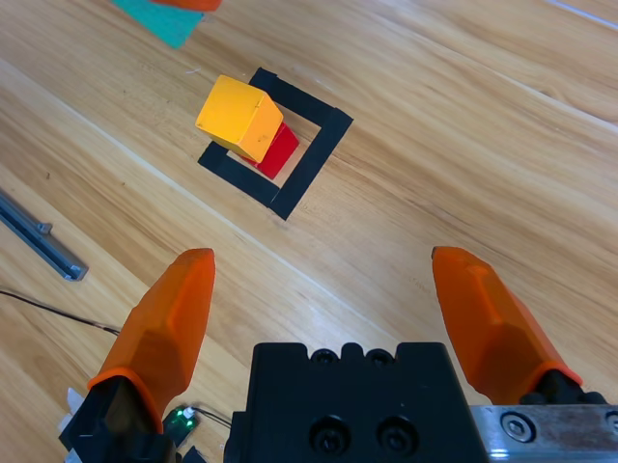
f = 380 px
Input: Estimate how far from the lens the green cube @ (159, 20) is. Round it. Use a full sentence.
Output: The depth of the green cube @ (159, 20) is 0.37 metres.
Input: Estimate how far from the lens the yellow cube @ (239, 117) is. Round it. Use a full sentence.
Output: The depth of the yellow cube @ (239, 117) is 0.25 metres.
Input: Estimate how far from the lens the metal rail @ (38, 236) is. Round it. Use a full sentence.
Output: The depth of the metal rail @ (38, 236) is 0.36 metres.
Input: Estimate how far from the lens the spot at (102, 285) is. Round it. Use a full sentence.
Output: The depth of the spot at (102, 285) is 0.35 metres.
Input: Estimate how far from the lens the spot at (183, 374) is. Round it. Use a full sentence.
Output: The depth of the spot at (183, 374) is 0.11 metres.
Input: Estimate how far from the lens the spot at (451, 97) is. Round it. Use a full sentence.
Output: The depth of the spot at (451, 97) is 0.30 metres.
